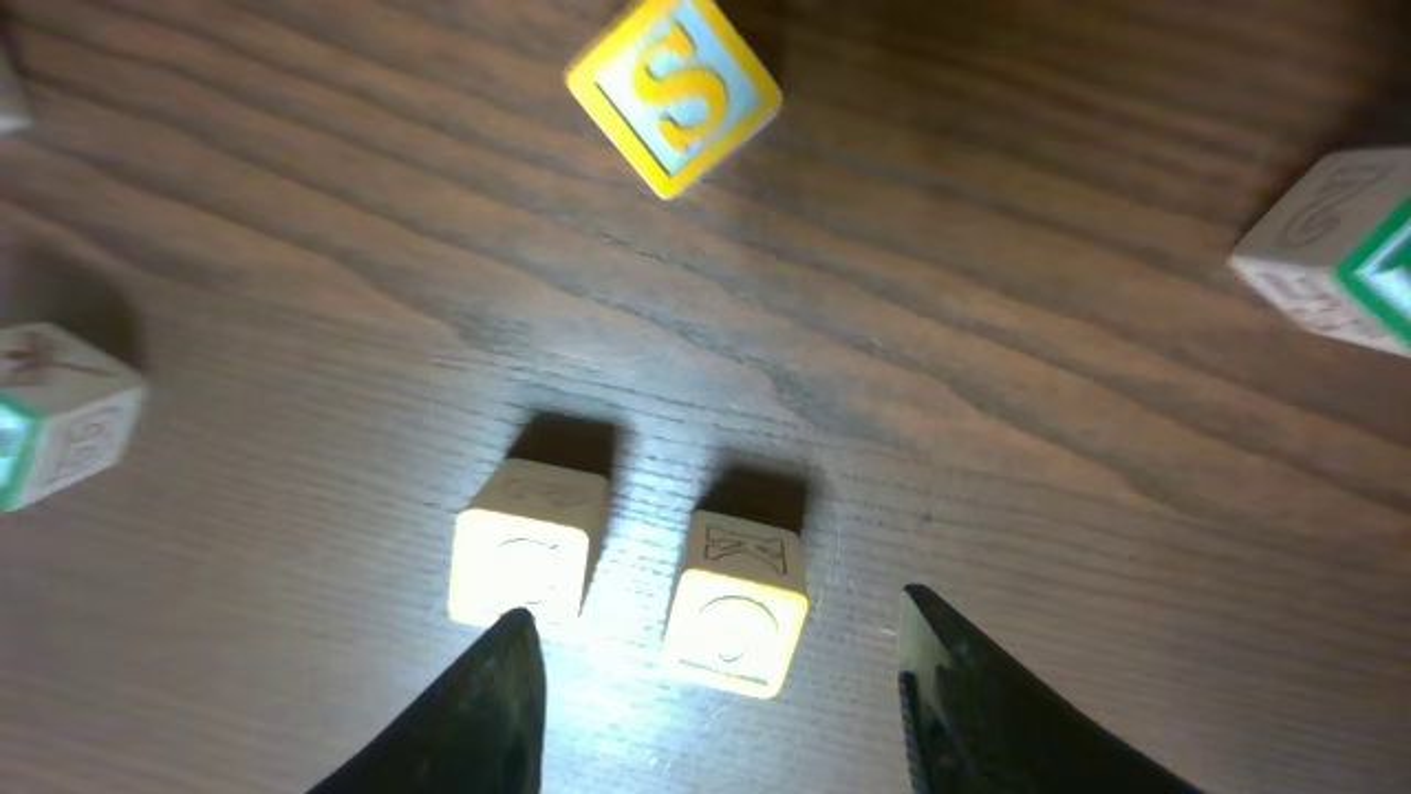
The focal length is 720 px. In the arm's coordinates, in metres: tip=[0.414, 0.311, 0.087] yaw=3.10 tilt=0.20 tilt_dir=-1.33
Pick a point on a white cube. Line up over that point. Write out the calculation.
White cube: at (71, 389)
Spot straight below the gripper: (719, 444)
Gap right in the picture ≈ -0.156 m
Gap up in the picture ≈ 0.016 m
Picture right, in the arm's axes = (cos(yaw), sin(yaw)) = (cos(3.10), sin(3.10)) = (-0.999, 0.042)
Picture up, in the arm's axes = (-sin(yaw), cos(yaw)) = (-0.042, -0.999)
Move = gap right · picture right + gap up · picture up = -0.156 · (-0.999, 0.042) + 0.016 · (-0.042, -0.999) = (0.155, -0.023) m
New position = tip + move = (0.414, 0.311) + (0.155, -0.023) = (0.569, 0.288) m
Length of the move = √(0.155² + (-0.023)²) = 0.157 m
Lined up before the move (within 0.02 m)? 0.157 ≥ 0.02, so no
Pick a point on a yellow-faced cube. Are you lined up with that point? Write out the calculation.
Yellow-faced cube: at (741, 594)
Spot straight below the gripper: (719, 444)
Gap right in the picture ≈ 0.006 m
Gap up in the picture ≈ -0.026 m
Picture right, in the arm's axes = (cos(yaw), sin(yaw)) = (cos(3.10), sin(3.10)) = (-0.999, 0.042)
Picture up, in the arm's axes = (-sin(yaw), cos(yaw)) = (-0.042, -0.999)
Move = gap right · picture right + gap up · picture up = 0.006 · (-0.999, 0.042) + (-0.026) · (-0.042, -0.999) = (-0.005, 0.026) m
New position = tip + move = (0.414, 0.311) + (-0.005, 0.026) = (0.409, 0.337) m
Length of the move = √((-0.005)² + 0.026²) = 0.026 m
Lined up (within 0.02 m)? 0.026 ≥ 0.02, so no
